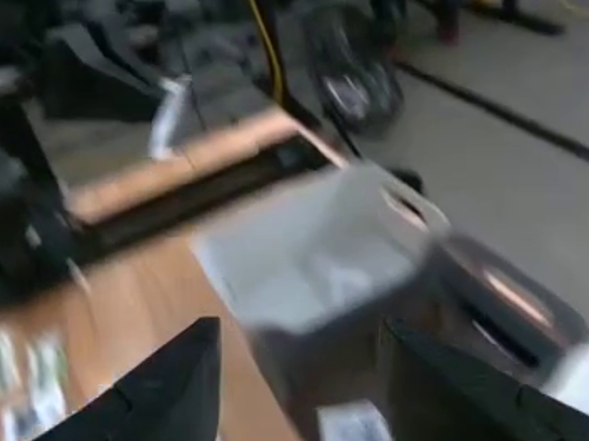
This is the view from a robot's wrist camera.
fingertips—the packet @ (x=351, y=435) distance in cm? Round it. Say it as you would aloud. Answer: Thirty-two centimetres
